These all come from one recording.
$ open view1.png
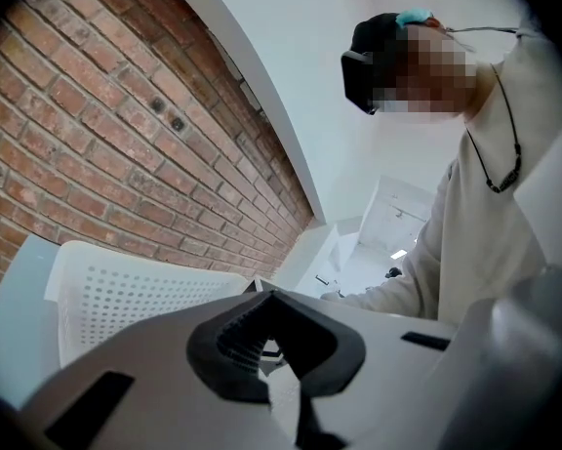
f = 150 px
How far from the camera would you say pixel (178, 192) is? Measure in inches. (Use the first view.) Roughly 14 inches
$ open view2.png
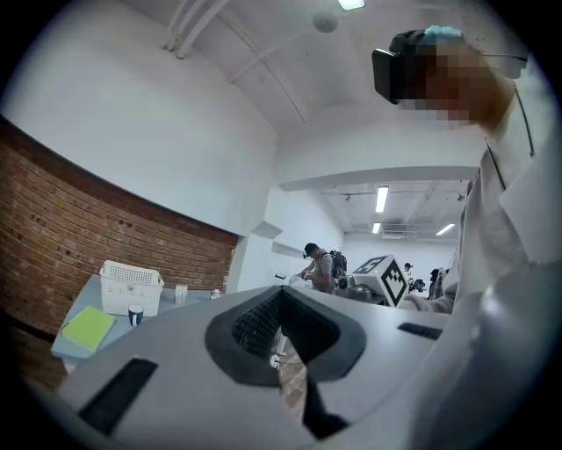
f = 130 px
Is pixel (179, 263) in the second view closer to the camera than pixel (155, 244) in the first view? No
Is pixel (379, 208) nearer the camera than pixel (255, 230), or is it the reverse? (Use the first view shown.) Pixel (255, 230)
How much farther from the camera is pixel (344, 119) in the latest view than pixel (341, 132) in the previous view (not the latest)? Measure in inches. 27 inches
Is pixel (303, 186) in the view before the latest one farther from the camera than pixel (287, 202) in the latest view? No
